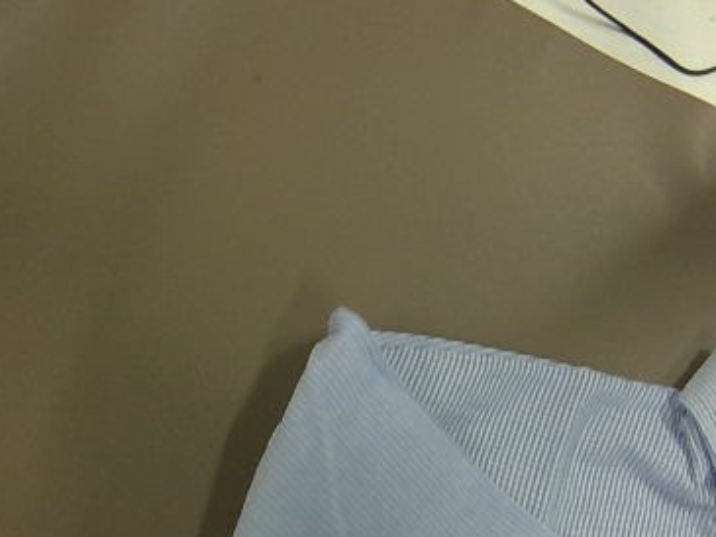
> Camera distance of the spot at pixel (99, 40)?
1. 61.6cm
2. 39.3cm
2.
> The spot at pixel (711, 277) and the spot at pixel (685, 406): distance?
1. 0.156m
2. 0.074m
2.
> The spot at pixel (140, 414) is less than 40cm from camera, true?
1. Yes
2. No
1.
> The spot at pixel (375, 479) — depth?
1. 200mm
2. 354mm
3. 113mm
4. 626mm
2.
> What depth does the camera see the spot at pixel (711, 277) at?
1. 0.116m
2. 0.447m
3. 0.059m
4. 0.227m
2.
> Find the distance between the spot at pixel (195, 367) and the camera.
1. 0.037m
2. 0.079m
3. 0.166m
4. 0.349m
4.
